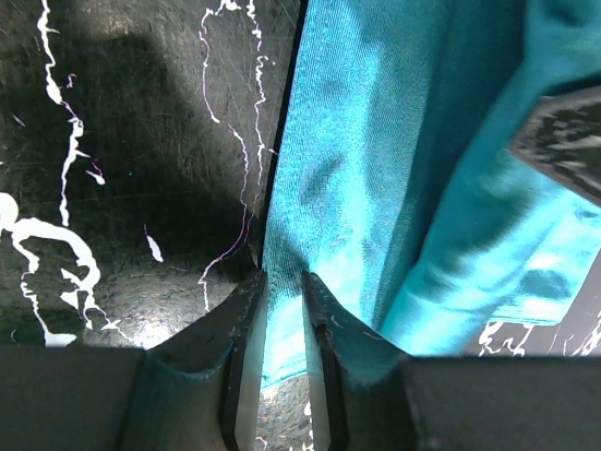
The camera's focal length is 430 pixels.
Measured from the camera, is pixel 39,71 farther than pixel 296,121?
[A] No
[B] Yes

[A] No

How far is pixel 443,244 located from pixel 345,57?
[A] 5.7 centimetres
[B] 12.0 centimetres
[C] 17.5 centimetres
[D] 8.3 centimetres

[D] 8.3 centimetres

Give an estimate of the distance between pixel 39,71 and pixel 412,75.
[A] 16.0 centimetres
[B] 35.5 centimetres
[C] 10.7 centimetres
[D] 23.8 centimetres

[C] 10.7 centimetres

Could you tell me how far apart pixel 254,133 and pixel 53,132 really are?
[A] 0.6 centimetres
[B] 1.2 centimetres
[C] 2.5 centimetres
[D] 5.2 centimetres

[D] 5.2 centimetres

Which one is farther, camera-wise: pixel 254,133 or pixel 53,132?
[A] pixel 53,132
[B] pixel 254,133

[B] pixel 254,133

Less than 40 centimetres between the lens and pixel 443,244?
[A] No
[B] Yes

[B] Yes

